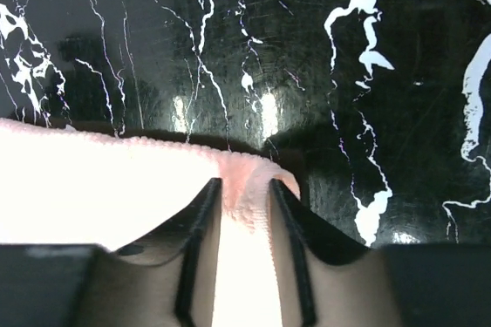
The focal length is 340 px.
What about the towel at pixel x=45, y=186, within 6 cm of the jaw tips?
No
